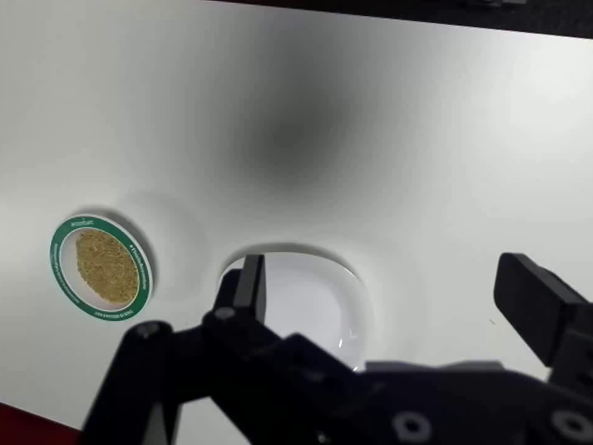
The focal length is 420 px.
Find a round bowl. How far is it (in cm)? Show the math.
Location: (70, 266)
Endpoints: (59, 226), (142, 308)
Size in the image = √((142 − 59)² + (308 − 226)²) = 117 px
Real size ≈ 16.1 cm
Depth = focal length × real size / size in the image = 420 × 16.1 / 117 = 57.8 cm
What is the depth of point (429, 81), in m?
0.453
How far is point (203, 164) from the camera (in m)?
0.550
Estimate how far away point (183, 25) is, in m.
0.501
